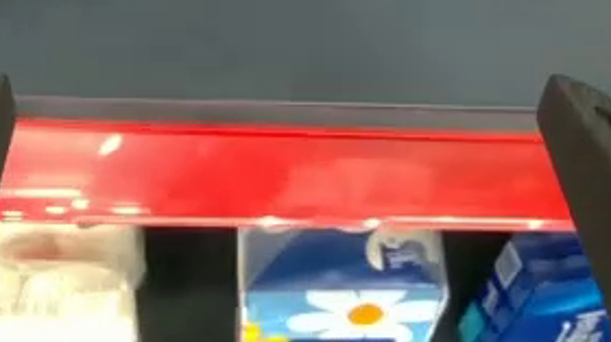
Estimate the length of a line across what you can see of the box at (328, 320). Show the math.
True span ~ 13.2 cm
Endpoints: (241, 320), (435, 320)
Span in pixels = 435 - 241 = 194 px
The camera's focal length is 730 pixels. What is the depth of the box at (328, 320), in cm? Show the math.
Depth = focal length * true span / span in pixels = 730 * 13.2 / 194 = 49.7 cm
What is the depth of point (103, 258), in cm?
60.3
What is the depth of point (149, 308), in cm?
67.4
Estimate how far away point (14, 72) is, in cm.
28.4
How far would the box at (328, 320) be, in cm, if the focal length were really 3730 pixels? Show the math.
Depth = focal length * true span / span in pixels = 3730 * 13.2 / 194 = 253.8 cm
